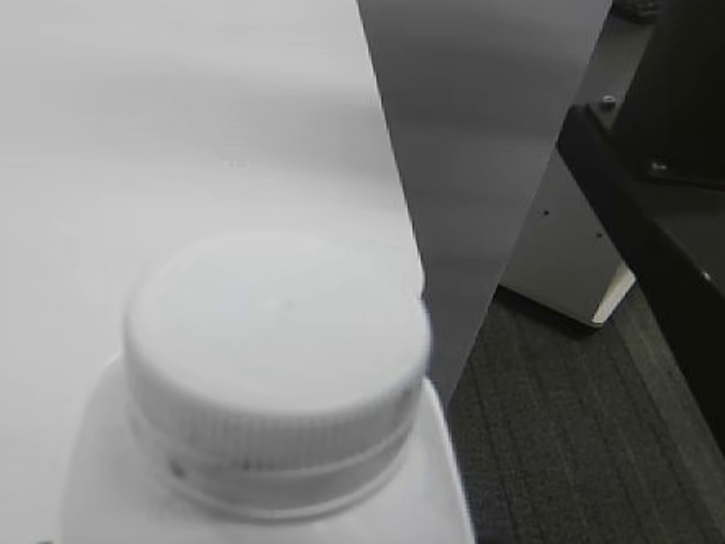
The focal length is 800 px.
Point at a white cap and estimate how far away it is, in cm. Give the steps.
Position in the image: (279, 346)
Edge pixels: (124, 340), (417, 405)
Size in the image = sqrt((417 - 124)**2 + (405 - 340)**2) = 300 px
Physical size ~ 3.7 cm
Depth = focal length * physical size / size in the image = 800 * 3.7 / 300 = 9.9 cm
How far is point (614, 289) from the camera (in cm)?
128.9
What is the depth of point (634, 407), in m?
1.248
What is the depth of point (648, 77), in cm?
29.8
